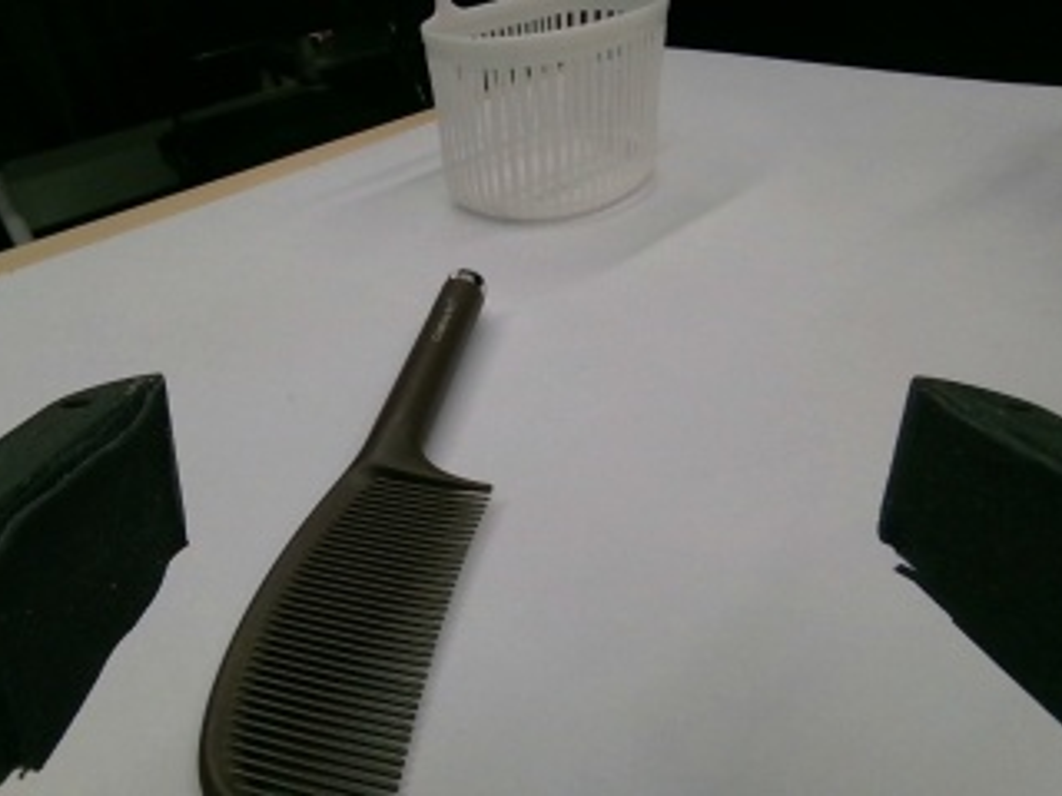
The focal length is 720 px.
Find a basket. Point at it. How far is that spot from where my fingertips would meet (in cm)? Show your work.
Where the fingertips would meet: pixel (545, 411), depth ≈ 11.2 cm
Basket: pixel (542, 64), depth ≈ 32.8 cm
Forward = object depth - fingertip depth = 32.8 - 11.2 = 21.6 cm
Right of the fingertips ≈ 1.8 cm
Down from the fingertips ≈ -15.5 cm
Total distance = sqrt(forward^2 + right^2 + down^2) = sqrt(21.6^2 + 1.8^2 + (-15.5)^2) = 26.6 cm
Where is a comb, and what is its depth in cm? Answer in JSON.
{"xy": [323, 674], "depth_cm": 17.4}
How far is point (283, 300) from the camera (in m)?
0.342
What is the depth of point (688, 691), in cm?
16.8
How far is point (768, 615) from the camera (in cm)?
18.3
